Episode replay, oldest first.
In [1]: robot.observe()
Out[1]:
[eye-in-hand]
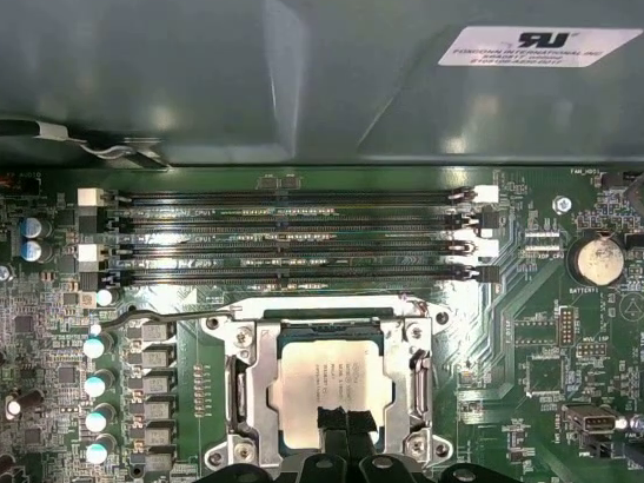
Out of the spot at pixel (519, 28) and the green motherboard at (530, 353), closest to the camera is the spot at pixel (519, 28).
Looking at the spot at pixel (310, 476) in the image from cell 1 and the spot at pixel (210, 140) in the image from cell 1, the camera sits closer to the spot at pixel (310, 476) in the image from cell 1.
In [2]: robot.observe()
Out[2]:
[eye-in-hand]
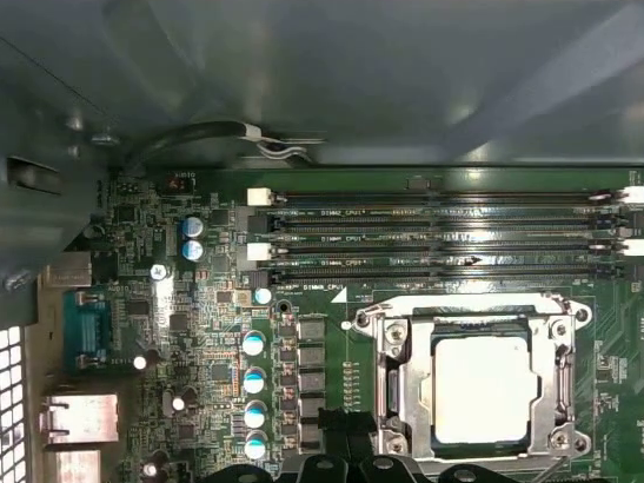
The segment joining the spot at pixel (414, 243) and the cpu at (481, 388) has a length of 2.6 in.
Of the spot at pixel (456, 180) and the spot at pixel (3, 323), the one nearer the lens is the spot at pixel (3, 323).
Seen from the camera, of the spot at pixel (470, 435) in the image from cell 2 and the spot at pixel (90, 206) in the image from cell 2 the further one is the spot at pixel (470, 435) in the image from cell 2.
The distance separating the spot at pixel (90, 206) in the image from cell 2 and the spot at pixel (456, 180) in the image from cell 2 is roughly 5.5 in.
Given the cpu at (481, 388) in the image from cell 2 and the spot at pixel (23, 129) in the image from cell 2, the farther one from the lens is the cpu at (481, 388) in the image from cell 2.
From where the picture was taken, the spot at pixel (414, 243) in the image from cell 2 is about 7.7 in away.
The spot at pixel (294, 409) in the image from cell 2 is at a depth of 7.6 in.
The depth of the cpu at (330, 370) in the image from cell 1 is 7.3 in.
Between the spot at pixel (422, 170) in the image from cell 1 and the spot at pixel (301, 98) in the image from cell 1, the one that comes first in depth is the spot at pixel (301, 98) in the image from cell 1.
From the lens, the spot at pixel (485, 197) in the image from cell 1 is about 7.1 in away.
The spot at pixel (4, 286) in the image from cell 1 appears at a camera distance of 7.3 in.
